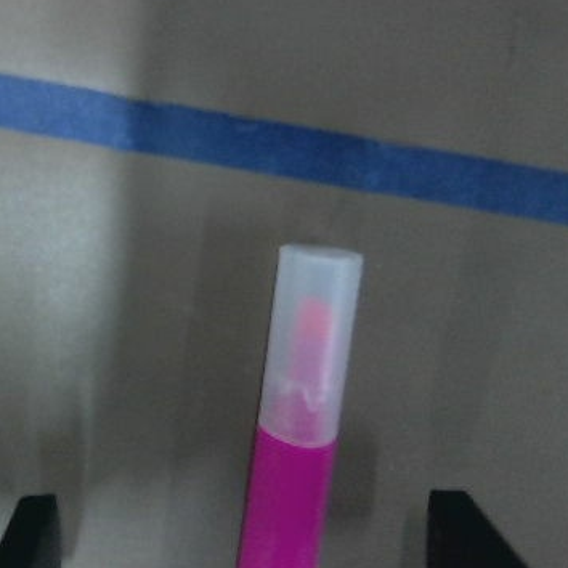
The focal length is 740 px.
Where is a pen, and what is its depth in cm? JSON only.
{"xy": [318, 276], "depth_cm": 14.0}
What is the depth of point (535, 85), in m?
0.14
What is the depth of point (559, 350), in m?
0.15
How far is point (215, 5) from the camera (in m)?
0.14
